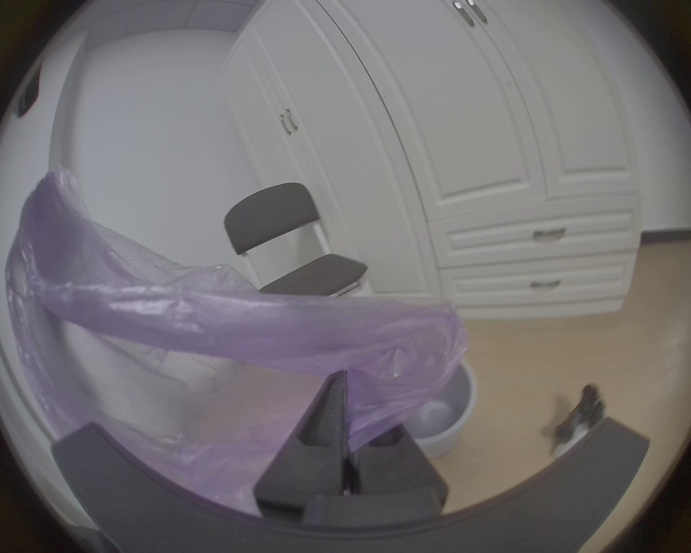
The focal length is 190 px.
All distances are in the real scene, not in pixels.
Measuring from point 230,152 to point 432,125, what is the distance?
3.836 ft

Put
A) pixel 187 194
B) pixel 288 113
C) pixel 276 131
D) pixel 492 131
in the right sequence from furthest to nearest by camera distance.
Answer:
pixel 187 194
pixel 276 131
pixel 288 113
pixel 492 131

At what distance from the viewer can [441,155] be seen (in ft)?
1.537

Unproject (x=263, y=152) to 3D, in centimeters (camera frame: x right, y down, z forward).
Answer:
(-43.9, -66.0, 82.6)

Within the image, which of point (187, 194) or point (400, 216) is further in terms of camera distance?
point (187, 194)

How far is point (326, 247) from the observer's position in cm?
81.9

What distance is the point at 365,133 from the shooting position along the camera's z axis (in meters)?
0.547

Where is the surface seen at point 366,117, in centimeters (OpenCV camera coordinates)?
(7.0, -53.9, 51.0)

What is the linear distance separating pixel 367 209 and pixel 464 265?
1.386 feet

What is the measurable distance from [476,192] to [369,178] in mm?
366

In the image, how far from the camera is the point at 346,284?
1.562 ft

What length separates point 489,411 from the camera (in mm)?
367

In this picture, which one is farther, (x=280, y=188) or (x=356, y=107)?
(x=280, y=188)

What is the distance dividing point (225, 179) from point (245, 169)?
0.146 metres

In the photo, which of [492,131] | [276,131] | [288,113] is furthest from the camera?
[276,131]

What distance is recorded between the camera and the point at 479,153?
0.405 metres

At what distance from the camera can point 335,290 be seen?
0.468 metres

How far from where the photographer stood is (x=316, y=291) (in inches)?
18.37

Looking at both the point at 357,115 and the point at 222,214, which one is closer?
the point at 357,115

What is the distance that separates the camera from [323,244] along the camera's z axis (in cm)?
81.6

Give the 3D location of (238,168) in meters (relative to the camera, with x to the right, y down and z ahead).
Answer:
(-0.686, -0.694, 0.989)

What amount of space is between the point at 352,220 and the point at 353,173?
0.196 meters

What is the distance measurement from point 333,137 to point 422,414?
3.248 ft
